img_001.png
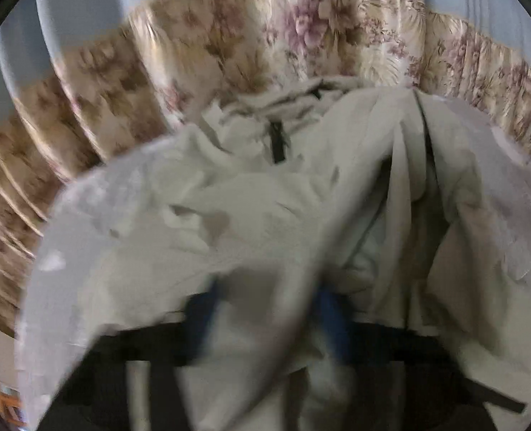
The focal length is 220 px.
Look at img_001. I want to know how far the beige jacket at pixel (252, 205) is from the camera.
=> Estimated at 17.1 centimetres.
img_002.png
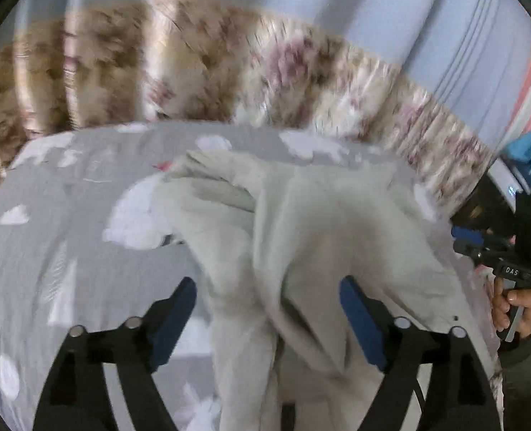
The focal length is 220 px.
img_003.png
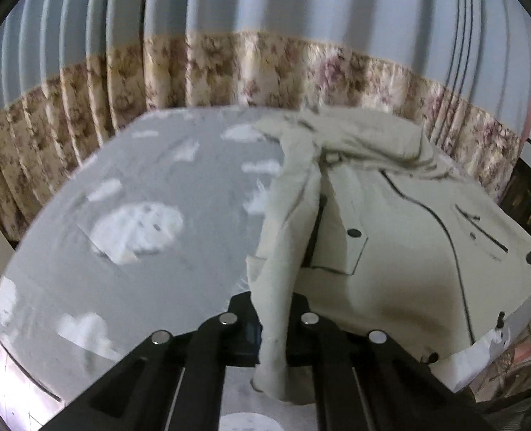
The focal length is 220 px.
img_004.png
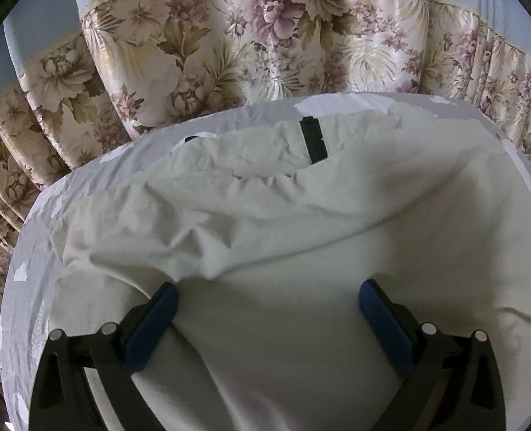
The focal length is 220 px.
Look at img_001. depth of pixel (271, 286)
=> The camera is 12.0 centimetres from pixel (271, 286).
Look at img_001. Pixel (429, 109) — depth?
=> It's roughly 9.0 centimetres from the lens.
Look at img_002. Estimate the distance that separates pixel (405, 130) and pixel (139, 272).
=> Around 74.4 centimetres.
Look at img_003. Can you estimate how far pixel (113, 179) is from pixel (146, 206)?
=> Around 11.3 centimetres, point to point.
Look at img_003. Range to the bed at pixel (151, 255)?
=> About 19.2 centimetres from the camera.
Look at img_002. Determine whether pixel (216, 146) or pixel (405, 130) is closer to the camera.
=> Pixel (216, 146) is the nearer one.
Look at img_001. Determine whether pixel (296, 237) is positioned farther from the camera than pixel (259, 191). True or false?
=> false
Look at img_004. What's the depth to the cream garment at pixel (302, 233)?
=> It's roughly 12.4 centimetres from the lens.
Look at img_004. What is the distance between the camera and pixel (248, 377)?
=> It's roughly 8.3 centimetres from the lens.
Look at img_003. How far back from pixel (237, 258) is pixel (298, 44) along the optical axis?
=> Pixel (298, 44) is farther by 35.2 centimetres.
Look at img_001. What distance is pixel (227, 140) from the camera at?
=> 21.5 centimetres.
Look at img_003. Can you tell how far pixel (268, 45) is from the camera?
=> Close to 49.4 centimetres.
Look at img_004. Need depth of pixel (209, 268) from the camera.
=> Around 12.3 centimetres.
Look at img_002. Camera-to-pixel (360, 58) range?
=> Depth: 40.4 centimetres.
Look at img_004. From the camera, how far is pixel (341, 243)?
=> Looks like 12.2 centimetres.
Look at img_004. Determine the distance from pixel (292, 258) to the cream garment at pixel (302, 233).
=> Around 1.5 centimetres.
